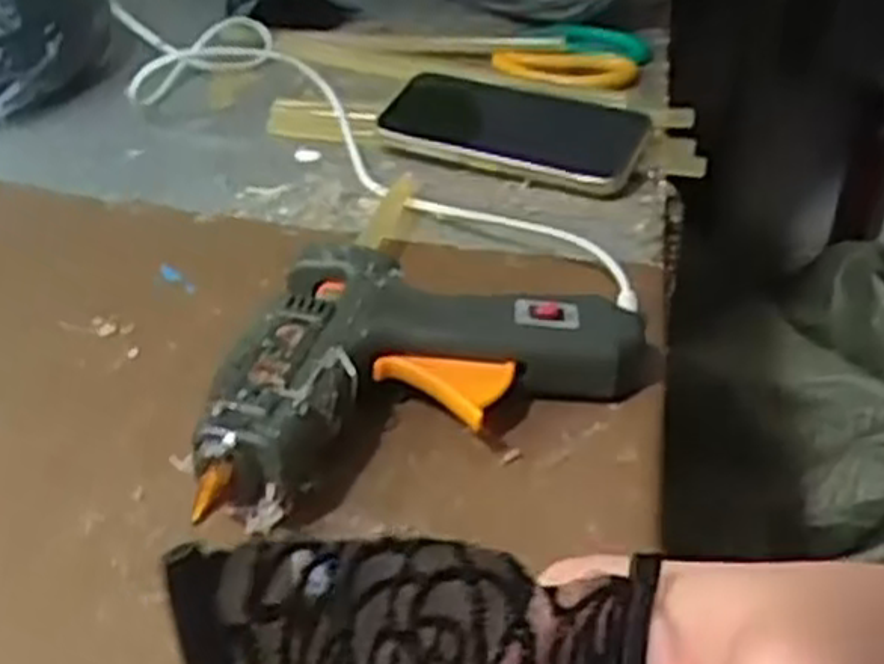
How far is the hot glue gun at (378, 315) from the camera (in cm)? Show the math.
Edge pixels: (196, 476), (639, 314)
Physical size ≈ 20.4 cm
Size in the image = √((639 - 196)² + (476 - 314)²) = 472 px
Focal length ≈ 1050 px
Distance = focal length · physical size / size in the image = 1050 · 20.4 / 472 = 45.4 cm
